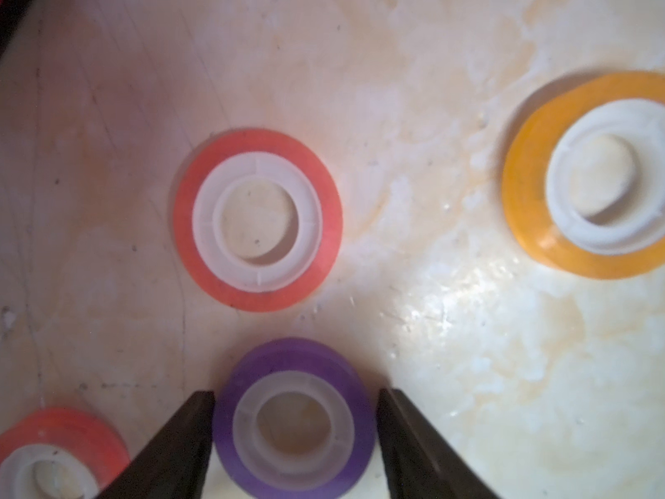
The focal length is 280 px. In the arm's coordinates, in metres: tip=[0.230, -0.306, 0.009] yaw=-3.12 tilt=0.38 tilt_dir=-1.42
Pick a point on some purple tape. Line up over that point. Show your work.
Purple tape: at (291, 354)
Going straight down, the gripper lands at: (292, 404)
Gap right in the picture ~ -0.001 m
Gap up in the picture ~ 0.019 m
Picture right, in the arm's axes = (cos(yaw), sin(yaw)) = (cos(-3.12), sin(-3.12)) = (-1.000, -0.022)
Picture up, in the arm's axes = (-sin(yaw), cos(yaw)) = (0.022, -1.000)
Move = gap right * picture right + gap up * picture up = -0.001 * (-1.000, -0.022) + 0.019 * (0.022, -1.000) = (0.001, -0.019) m
Target = tip + move = (0.230, -0.306) + (0.001, -0.019) = (0.231, -0.325) m
Length of the move = sqrt(0.001**2 + (-0.019)**2) = 0.019 m
Lined up before moving (within 0.02 m)? 0.019 < 0.02, so yes
